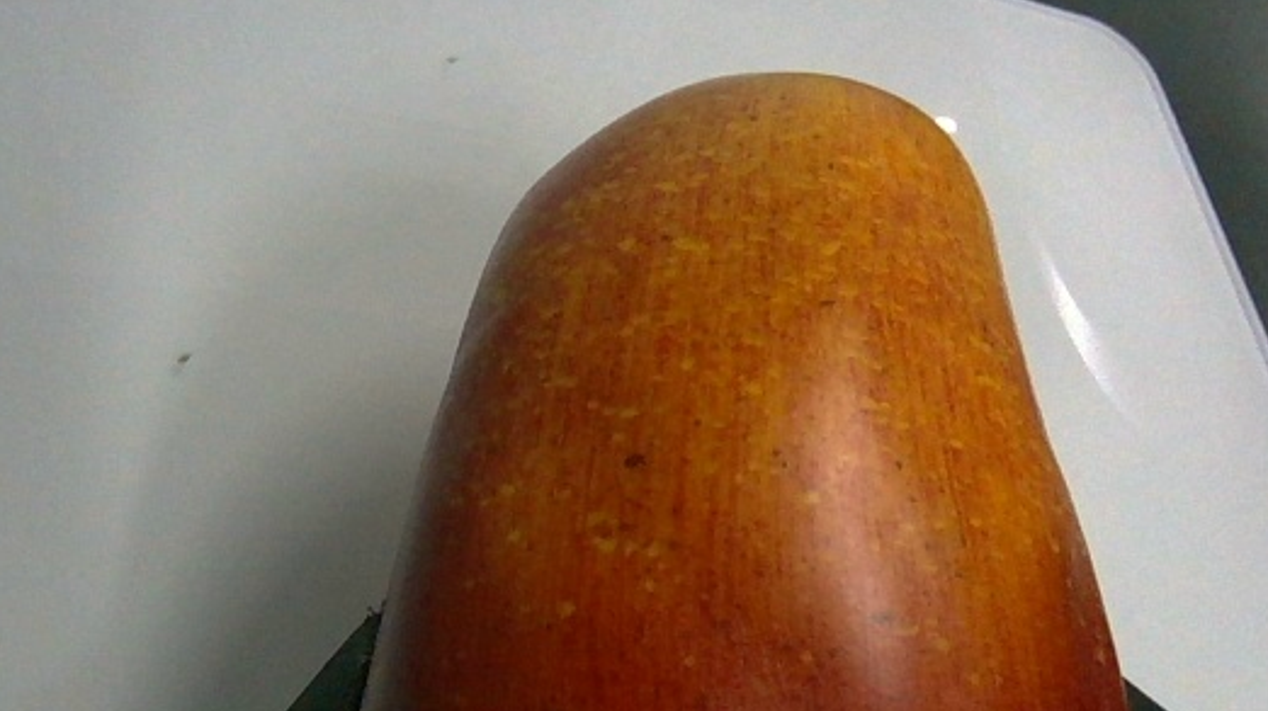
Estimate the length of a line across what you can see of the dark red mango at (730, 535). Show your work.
True span ≈ 4.9 cm
Edges: (414, 535), (1079, 535)
Span in the image = 1079 - 414 = 665 px
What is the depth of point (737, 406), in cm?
6.3
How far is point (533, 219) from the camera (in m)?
0.079
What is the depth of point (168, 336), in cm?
13.2
